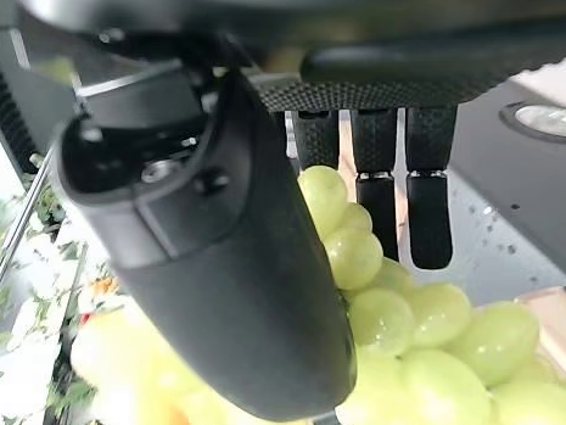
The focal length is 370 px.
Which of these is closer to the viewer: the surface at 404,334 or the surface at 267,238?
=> The surface at 267,238, by the look of it.
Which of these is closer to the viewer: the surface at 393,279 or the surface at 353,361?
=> The surface at 353,361, by the look of it.
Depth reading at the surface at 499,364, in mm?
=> 97 mm, roughly.
